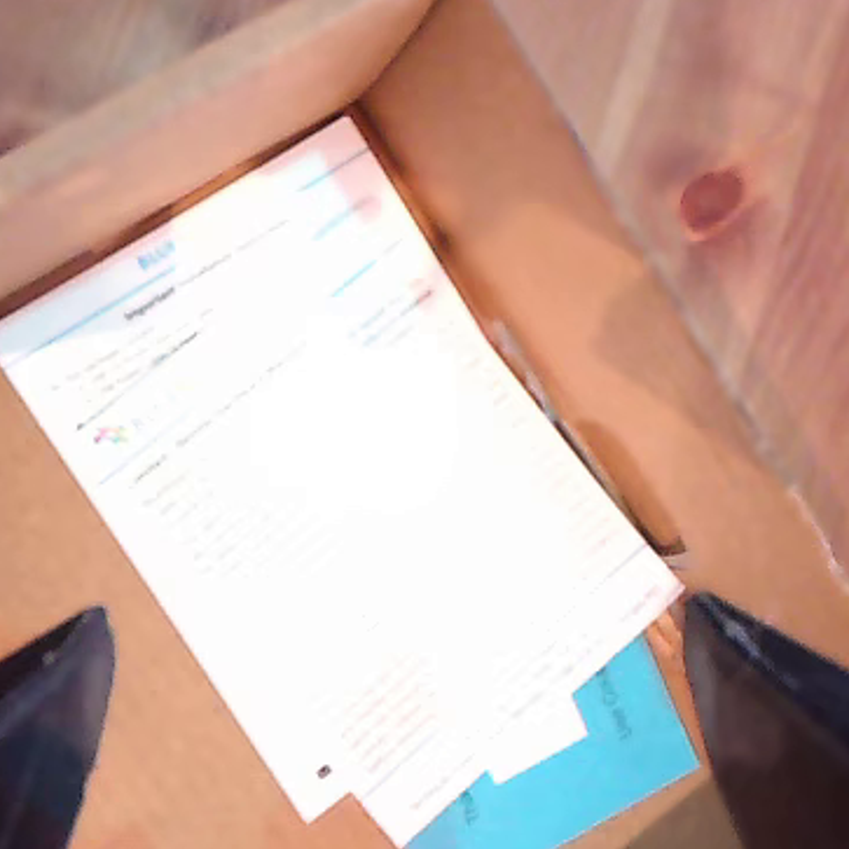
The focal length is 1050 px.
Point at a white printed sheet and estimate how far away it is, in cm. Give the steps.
Position in the image: (344, 511)
Endpoints: (169, 224), (531, 761)
Size in pixels = sqrt((531 - 169)^2 + (761 - 224)^2) = 648 px
True size ≈ 12.1 cm
Depth = focal length * true size / size in pixels = 1050 * 12.1 / 648 = 19.6 cm
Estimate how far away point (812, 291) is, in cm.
21.4
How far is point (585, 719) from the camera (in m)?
0.205
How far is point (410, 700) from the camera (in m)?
0.198
